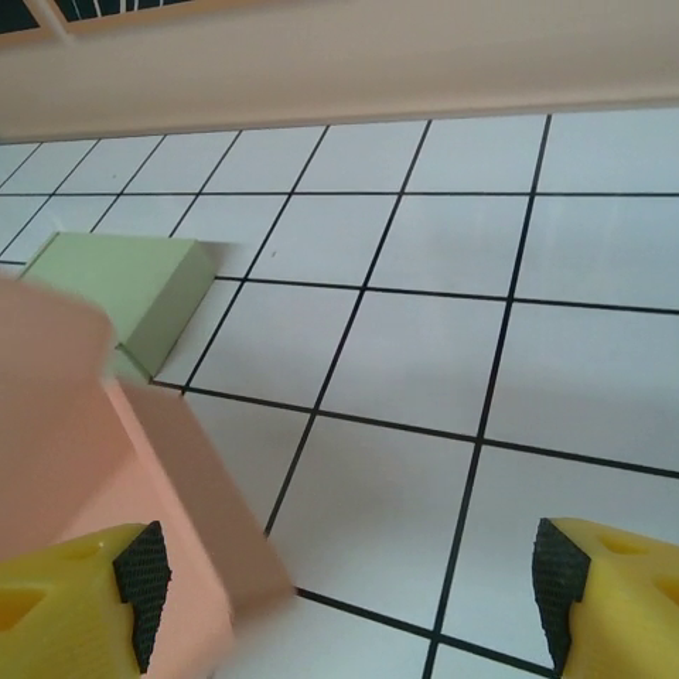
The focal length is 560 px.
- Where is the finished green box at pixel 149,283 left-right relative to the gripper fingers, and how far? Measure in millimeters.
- Left by 136 mm.
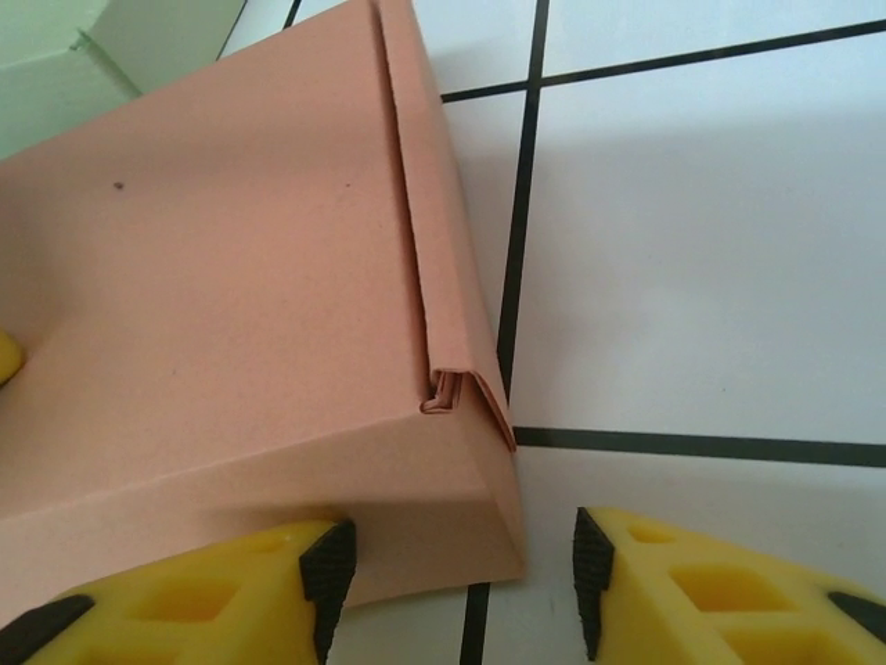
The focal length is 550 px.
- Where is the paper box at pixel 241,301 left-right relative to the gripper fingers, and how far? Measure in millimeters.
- Left by 36 mm.
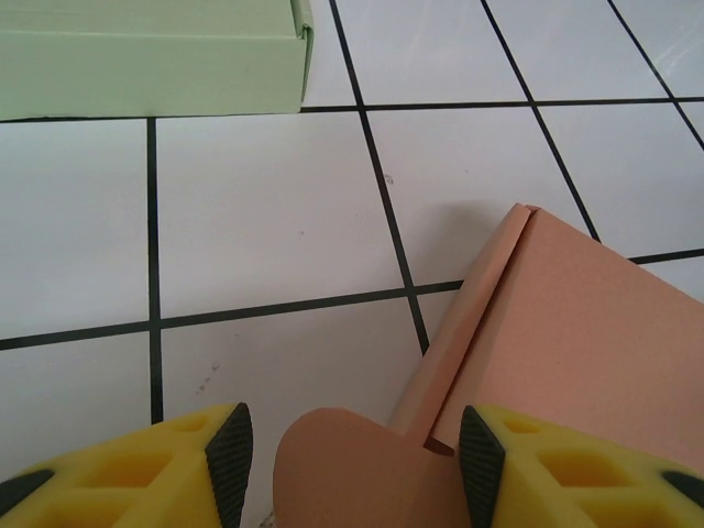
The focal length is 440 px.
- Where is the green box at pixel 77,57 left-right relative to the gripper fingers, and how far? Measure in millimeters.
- Left by 107 mm.
